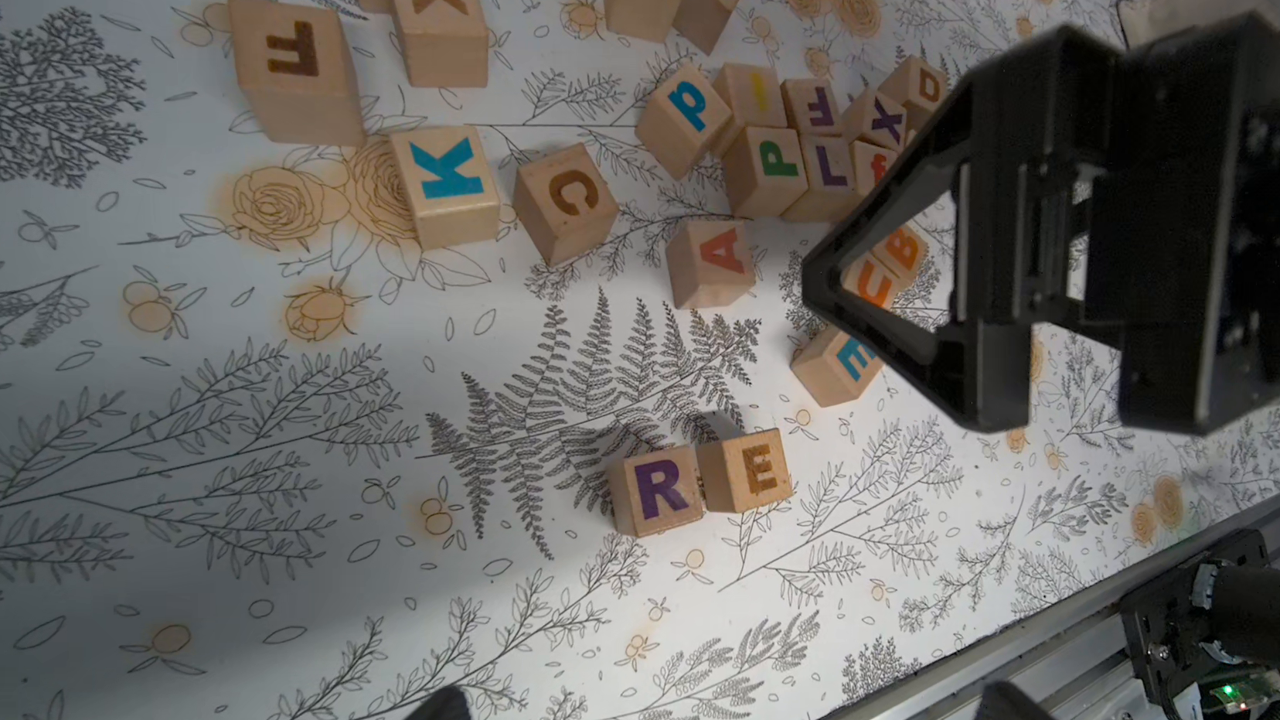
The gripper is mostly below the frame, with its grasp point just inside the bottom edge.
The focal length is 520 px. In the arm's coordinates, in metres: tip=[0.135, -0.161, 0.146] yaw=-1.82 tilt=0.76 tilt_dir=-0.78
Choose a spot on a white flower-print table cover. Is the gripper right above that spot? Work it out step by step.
White flower-print table cover: pixel (301, 424)
Spot straight below the gripper: (578, 594)
Gap right in the picture: about -0.099 m
Gap up in the picture: about 0.061 m
Picture right, in the arm's axes = (cos(yaw), sin(yaw)) = (cos(-1.82), sin(-1.82)) = (-0.247, -0.969)
Picture up, in the arm's axes = (-sin(yaw), cos(yaw)) = (0.969, -0.247)
Move = gap right * picture right + gap up * picture up = -0.099 * (-0.247, -0.969) + 0.061 * (0.969, -0.247) = (0.084, 0.081) m
Target = tip + move = (0.135, -0.161) + (0.084, 0.081) = (0.219, -0.080) m
Distance to move = sqrt(0.084^2 + 0.081^2) = 0.117 m
Lined up (within 0.02 m)? 0.117 >= 0.02, so no
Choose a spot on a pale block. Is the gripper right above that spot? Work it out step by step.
Pale block: pixel (450, 183)
Spot straight below the gripper: (578, 594)
Gap right in the picture: about -0.057 m
Gap up in the picture: about 0.142 m
Picture right, in the arm's axes = (cos(yaw), sin(yaw)) = (cos(-1.82), sin(-1.82)) = (-0.247, -0.969)
Picture up, in the arm's axes = (-sin(yaw), cos(yaw)) = (0.969, -0.247)
Move = gap right * picture right + gap up * picture up = -0.057 * (-0.247, -0.969) + 0.142 * (0.969, -0.247) = (0.152, 0.020) m
Target = tip + move = (0.135, -0.161) + (0.152, 0.020) = (0.287, -0.141) m
Distance to move = sqrt(0.152^2 + 0.020^2) = 0.153 m
Lined up (within 0.02 m)? 0.153 >= 0.02, so no
